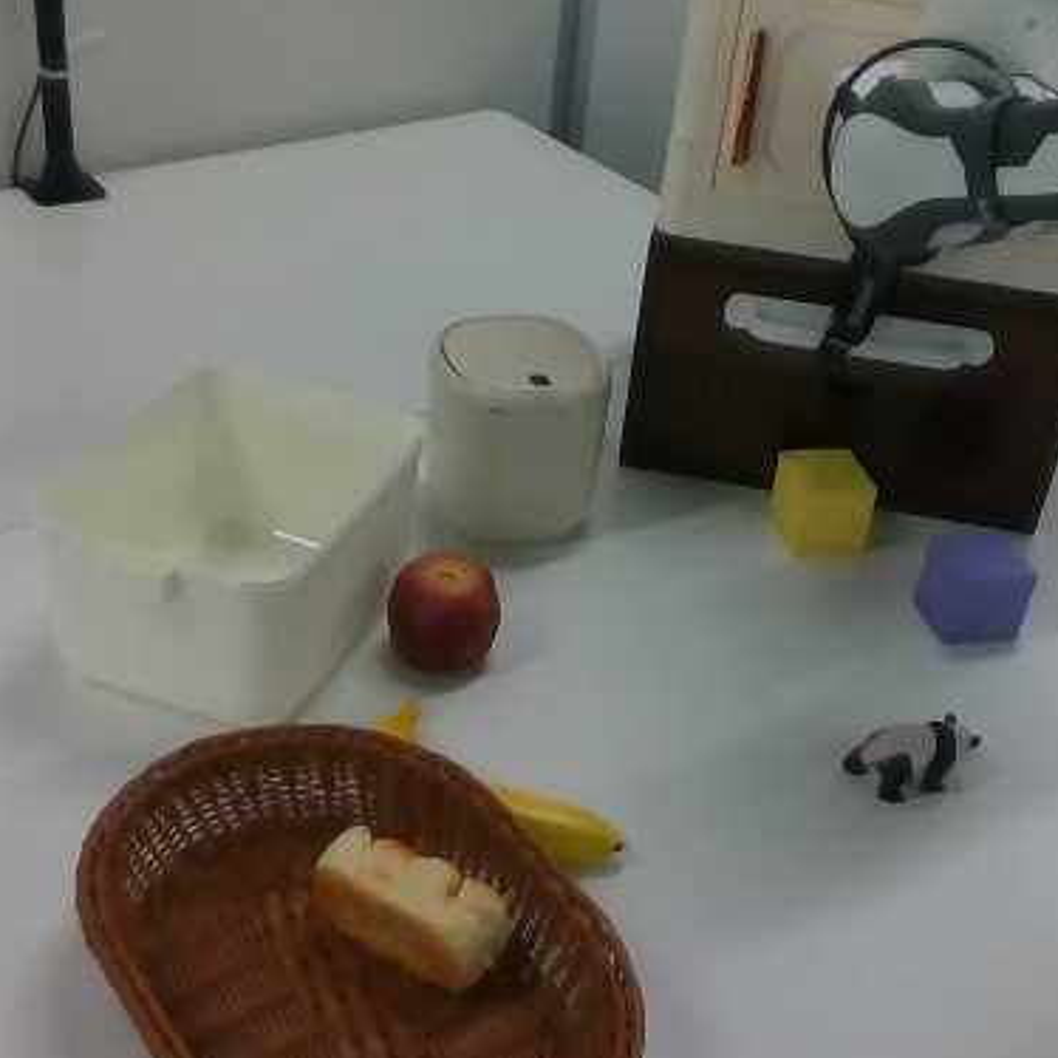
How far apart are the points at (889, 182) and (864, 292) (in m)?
0.236
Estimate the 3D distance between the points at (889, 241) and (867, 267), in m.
0.198
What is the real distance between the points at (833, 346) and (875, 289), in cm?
8.8
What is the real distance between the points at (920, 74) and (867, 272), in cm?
16.7
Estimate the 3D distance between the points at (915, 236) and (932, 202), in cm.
3.4
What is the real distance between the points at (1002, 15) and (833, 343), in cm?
32.5
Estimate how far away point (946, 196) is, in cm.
94.8
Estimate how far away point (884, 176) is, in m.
0.983
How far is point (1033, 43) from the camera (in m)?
1.012
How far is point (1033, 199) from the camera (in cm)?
89.3
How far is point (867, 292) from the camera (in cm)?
121.2
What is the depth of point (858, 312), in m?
1.211
